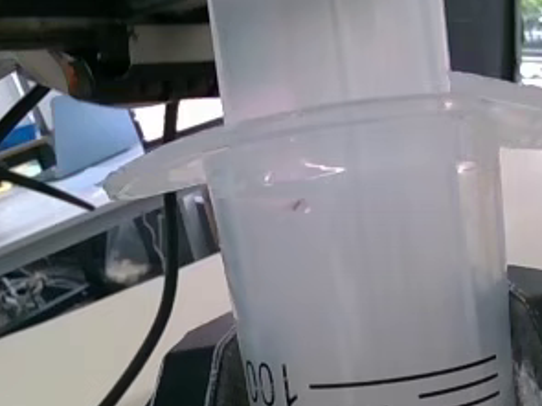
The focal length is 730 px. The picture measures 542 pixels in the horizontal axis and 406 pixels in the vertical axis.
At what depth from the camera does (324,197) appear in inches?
2.97

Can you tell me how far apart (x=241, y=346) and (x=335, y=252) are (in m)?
0.02

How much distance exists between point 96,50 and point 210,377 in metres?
0.07

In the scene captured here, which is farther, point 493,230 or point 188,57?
point 188,57

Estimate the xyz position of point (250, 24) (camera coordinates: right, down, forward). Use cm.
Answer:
(-0.2, -2.0, 8.4)

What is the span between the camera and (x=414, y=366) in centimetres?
7.3

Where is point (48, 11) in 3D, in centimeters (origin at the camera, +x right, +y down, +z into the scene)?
(-3.4, -2.9, 11.7)

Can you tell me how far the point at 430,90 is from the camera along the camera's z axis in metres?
0.08

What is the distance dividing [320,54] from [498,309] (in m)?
0.03

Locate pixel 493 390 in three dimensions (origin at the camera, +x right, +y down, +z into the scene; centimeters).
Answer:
(2.4, 2.0, 7.7)

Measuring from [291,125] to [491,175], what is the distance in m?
0.02

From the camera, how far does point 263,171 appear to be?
3.07 inches

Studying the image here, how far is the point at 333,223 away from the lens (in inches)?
2.95

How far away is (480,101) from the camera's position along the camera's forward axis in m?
0.08

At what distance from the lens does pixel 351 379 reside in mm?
74

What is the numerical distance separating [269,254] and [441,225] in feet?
0.06

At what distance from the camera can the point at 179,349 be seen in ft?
0.28

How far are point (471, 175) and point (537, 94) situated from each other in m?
0.01

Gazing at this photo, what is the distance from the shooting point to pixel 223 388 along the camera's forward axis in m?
0.08
